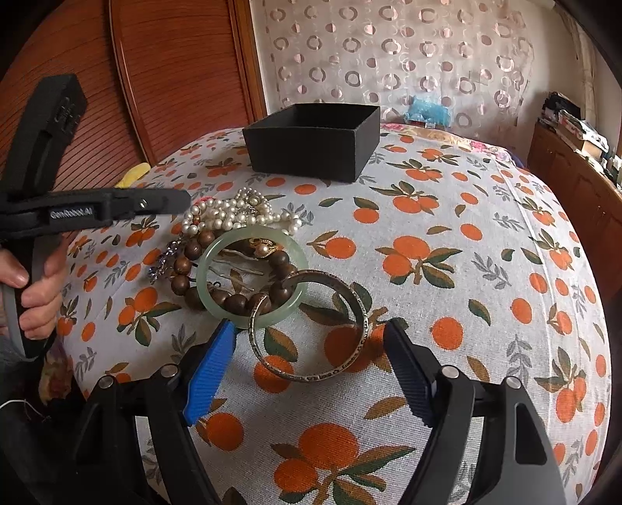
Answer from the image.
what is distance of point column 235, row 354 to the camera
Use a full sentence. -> From the lens, point column 235, row 354 is about 4.9 inches away.
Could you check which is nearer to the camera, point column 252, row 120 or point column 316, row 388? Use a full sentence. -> Of point column 316, row 388 and point column 252, row 120, the one nearer the lens is point column 316, row 388.
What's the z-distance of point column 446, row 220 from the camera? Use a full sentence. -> Measured from the camera, point column 446, row 220 is 7.1 inches away.
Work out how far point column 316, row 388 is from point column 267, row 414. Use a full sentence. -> The estimated distance from point column 267, row 414 to point column 316, row 388 is 1.1 inches.
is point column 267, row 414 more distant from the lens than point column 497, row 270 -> No.
